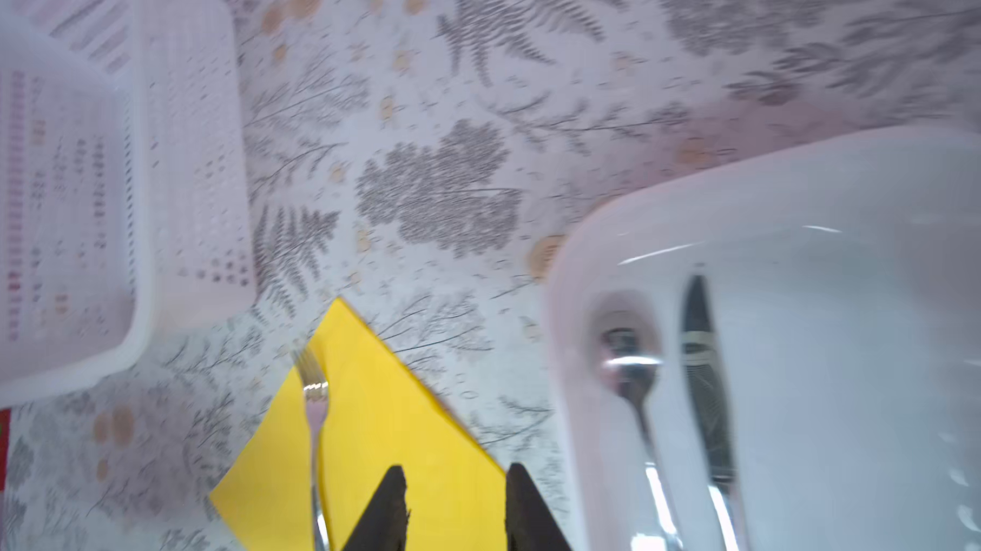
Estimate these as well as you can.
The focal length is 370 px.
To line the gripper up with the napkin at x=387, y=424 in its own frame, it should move 5 centimeters left and 11 centimeters down.
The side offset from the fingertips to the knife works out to 13 centimeters right.
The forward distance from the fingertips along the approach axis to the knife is 9 centimeters.
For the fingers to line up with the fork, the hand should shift 11 centimeters left.
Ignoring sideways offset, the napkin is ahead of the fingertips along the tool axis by 12 centimeters.
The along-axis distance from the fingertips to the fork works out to 16 centimeters.
